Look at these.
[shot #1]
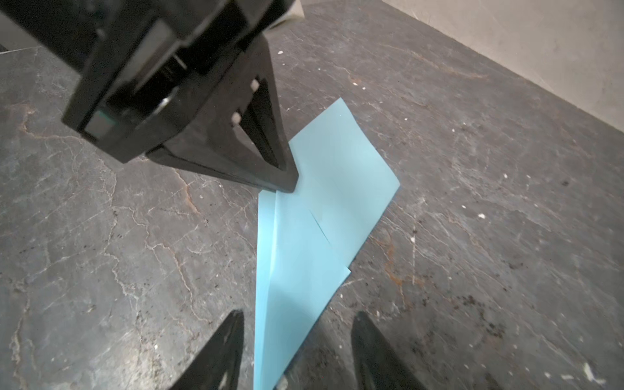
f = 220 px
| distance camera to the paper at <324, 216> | 0.173 meters. |
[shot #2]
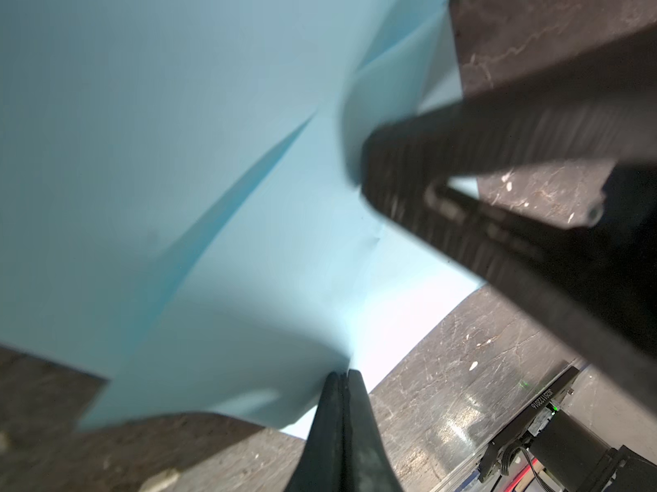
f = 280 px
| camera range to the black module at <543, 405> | 0.323 meters. |
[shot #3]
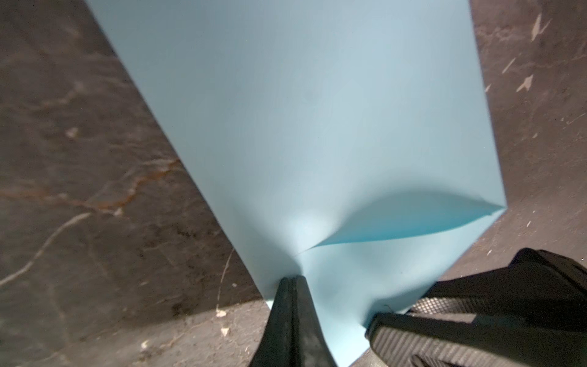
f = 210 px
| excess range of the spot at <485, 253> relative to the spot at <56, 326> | 0.113 meters. |
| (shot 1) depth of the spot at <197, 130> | 0.075 meters. |
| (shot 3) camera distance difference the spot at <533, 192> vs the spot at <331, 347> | 0.060 meters. |
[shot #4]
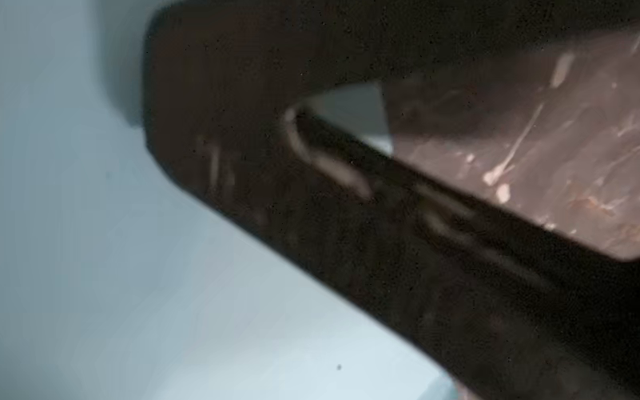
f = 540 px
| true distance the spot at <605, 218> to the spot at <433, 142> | 0.064 meters. |
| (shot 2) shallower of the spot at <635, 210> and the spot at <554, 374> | The spot at <635, 210>. |
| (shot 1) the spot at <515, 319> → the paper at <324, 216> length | 0.155 meters. |
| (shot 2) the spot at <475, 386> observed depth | 0.186 meters. |
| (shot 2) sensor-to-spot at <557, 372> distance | 0.333 meters. |
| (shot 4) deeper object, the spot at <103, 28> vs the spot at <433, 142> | The spot at <433, 142>. |
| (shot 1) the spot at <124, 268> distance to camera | 0.159 meters. |
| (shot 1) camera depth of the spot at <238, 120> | 0.092 meters. |
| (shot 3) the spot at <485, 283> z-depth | 0.089 meters. |
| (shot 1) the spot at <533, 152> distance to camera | 0.258 meters. |
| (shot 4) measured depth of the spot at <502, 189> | 0.110 meters. |
